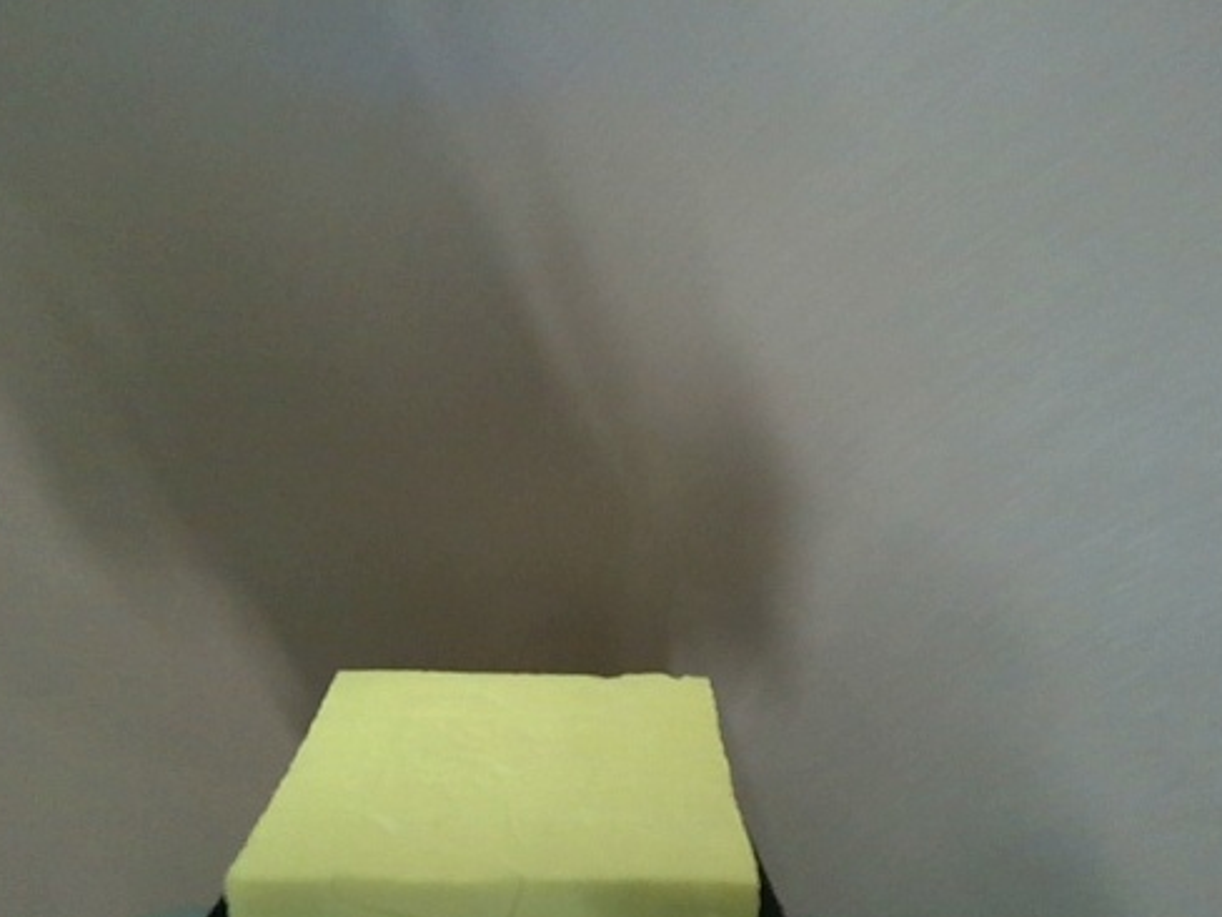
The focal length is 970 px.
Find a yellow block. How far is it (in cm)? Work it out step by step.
Location: (494, 890)
Edges: (226, 893), (757, 893)
Size in pixels = 757 − 226 = 531 px
Actual size ≈ 5.8 cm
Distance = focal length × actual size / size in pixels = 970 × 5.8 / 531 = 10.6 cm
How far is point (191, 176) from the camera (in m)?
0.17
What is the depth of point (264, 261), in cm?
17.7
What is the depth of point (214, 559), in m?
0.20
